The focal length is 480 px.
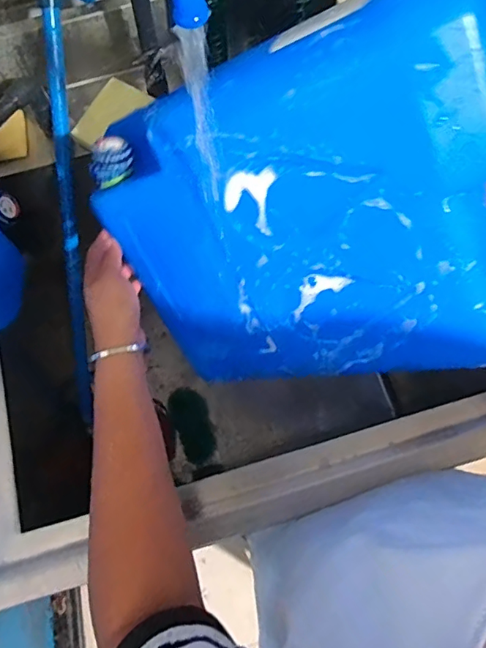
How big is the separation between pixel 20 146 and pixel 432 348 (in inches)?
21.85

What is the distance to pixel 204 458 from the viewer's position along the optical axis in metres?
0.889

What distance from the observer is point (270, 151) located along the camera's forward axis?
0.370 m

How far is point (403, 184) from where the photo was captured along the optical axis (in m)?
0.354

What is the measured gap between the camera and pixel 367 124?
0.335 m

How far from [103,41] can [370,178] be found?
44.4 cm

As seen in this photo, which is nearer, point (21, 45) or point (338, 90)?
point (338, 90)

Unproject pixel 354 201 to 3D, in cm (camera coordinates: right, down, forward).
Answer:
(8.6, -9.5, 37.3)

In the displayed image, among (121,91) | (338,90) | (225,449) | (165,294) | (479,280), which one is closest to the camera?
(338,90)

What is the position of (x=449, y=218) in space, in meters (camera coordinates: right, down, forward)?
(0.154, -0.080, 0.365)

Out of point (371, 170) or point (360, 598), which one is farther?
point (371, 170)

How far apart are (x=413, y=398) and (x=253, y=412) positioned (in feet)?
0.921

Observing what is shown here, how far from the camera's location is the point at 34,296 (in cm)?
80.5

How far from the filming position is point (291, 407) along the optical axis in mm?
898

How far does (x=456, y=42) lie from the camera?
0.298 metres

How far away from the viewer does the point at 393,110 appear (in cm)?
32.4

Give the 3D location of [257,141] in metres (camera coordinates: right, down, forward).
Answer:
(0.011, -0.142, 0.367)

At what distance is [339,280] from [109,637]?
314 millimetres

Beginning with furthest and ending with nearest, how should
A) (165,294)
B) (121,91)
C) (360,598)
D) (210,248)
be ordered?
(121,91)
(165,294)
(210,248)
(360,598)

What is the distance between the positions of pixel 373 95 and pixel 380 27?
4.1cm

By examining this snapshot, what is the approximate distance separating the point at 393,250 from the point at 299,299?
10.0 cm

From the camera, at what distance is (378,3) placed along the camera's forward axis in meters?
0.303
